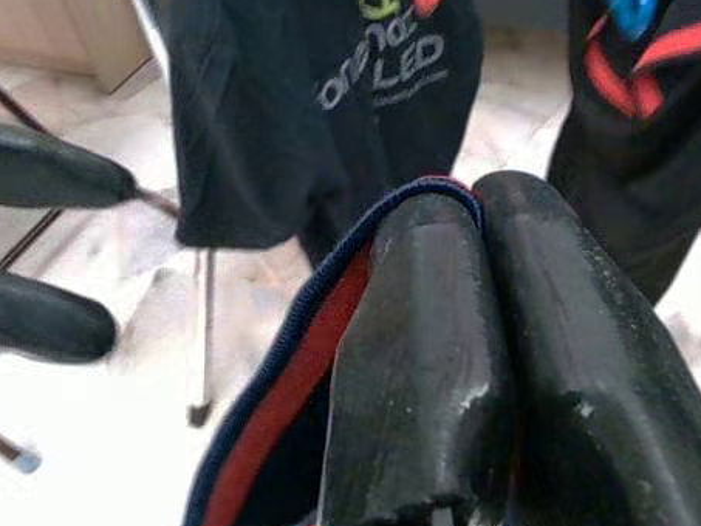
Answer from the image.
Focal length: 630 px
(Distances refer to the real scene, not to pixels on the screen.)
The straight-line distance between the spot at (192,429) and the spot at (25,317) is 81.1 centimetres.
The camera sees the spot at (698,206) at a depth of 48.4 centimetres.
Weighing the spot at (25,317) against the spot at (146,382) for camera distance, the nearer is the spot at (25,317).
Out of the spot at (50,157) and the spot at (482,305), the one further from the camera is the spot at (50,157).
Looking through the camera, the spot at (695,58) is about 41.6 centimetres away.
From the lens, the spot at (192,429) is about 93.5 centimetres away.
The 3D distance between the spot at (50,157) and the spot at (482,305) comes to 18.5 centimetres.
A string stretched from the spot at (698,206) to the spot at (146,382) would measure 80.9 centimetres.
